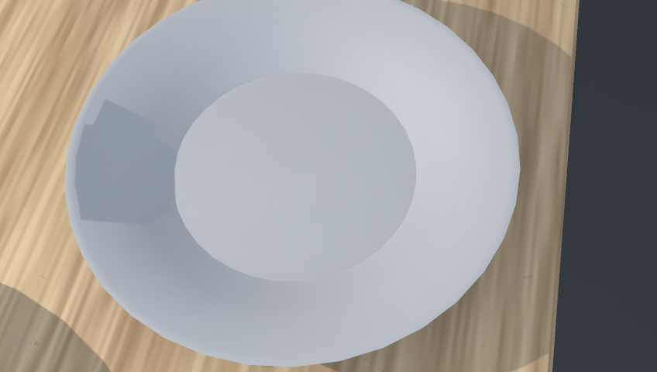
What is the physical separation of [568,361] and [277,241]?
2.785 feet

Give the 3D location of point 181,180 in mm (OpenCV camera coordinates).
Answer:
(-59, -2, 313)

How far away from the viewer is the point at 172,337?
262mm

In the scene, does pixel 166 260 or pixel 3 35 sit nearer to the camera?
pixel 166 260

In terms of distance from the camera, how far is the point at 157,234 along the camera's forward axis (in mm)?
295

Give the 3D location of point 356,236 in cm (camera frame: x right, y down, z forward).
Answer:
(1.1, 1.9, 29.8)

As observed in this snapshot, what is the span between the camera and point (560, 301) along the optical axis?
42.84 inches

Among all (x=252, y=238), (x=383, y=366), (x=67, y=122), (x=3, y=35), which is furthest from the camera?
(x=3, y=35)

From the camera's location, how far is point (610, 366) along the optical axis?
1.04m

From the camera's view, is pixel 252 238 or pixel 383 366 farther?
pixel 252 238

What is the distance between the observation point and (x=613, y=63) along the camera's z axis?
4.254 ft

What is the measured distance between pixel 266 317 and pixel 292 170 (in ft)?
0.22

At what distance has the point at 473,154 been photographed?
303 mm

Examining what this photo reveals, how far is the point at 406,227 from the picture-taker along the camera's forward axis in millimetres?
298

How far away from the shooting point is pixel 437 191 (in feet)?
0.99

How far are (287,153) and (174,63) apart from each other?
6.3 cm

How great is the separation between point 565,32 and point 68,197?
0.23 meters

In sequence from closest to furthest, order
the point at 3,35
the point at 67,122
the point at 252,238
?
the point at 252,238
the point at 67,122
the point at 3,35

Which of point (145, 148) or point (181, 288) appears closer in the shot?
point (181, 288)

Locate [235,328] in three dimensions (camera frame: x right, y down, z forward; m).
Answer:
(-0.032, 0.049, 0.268)

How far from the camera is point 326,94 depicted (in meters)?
0.33

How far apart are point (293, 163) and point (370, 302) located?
0.07 metres

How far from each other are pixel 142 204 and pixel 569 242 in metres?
0.94
